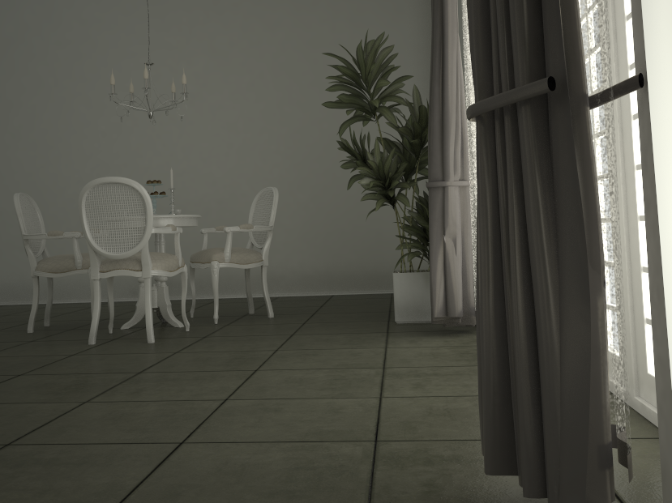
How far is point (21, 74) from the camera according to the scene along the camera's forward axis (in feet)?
26.0

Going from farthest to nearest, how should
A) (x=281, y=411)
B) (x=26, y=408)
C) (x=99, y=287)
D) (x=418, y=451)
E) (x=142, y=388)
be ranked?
(x=99, y=287) > (x=142, y=388) > (x=26, y=408) > (x=281, y=411) > (x=418, y=451)

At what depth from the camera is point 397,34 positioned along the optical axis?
7.53 metres

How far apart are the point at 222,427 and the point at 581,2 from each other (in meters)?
1.75

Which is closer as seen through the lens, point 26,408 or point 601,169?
point 601,169

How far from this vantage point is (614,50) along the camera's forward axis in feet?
8.14

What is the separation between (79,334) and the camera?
517 cm

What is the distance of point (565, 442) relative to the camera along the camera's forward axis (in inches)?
62.0

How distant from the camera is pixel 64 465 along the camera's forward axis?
214 centimetres

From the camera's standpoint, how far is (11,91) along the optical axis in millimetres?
7928

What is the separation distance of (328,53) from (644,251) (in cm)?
315

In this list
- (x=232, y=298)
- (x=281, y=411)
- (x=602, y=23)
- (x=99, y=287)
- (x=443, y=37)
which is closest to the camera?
(x=602, y=23)

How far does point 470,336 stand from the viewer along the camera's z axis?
4.36 meters

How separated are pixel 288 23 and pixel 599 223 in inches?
259

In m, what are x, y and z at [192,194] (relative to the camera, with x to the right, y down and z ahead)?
(-1.57, -0.62, 7.78)

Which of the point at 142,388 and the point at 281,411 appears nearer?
the point at 281,411

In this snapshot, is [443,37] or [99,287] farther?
[99,287]

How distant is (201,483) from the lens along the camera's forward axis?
1945mm

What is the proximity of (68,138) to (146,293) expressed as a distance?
402cm

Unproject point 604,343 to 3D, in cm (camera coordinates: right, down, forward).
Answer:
(59, 20, 162)

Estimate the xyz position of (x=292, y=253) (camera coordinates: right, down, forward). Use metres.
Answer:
(-0.47, 0.02, 7.70)

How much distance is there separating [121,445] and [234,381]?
98 centimetres

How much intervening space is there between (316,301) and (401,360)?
335 cm
